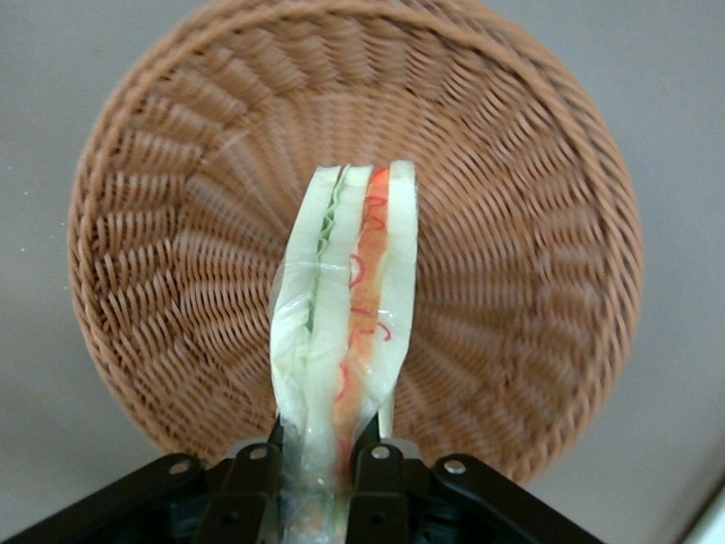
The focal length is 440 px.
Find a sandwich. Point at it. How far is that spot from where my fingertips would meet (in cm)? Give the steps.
Where the fingertips would meet: at (333, 418), depth ≈ 16.3 cm
Sandwich: at (346, 329), depth ≈ 14.1 cm
Forward = object depth − fingertip depth = 14.1 − 16.3 = -2.2 cm
Right of the fingertips ≈ 0.6 cm
Down from the fingertips ≈ -3.6 cm
Total distance = √(forward² + right² + down²) = √((-2.2)² + 0.6² + (-3.6)²) = 4.3 cm
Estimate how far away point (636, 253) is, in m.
0.202
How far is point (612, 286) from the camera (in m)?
0.206
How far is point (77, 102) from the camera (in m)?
0.264
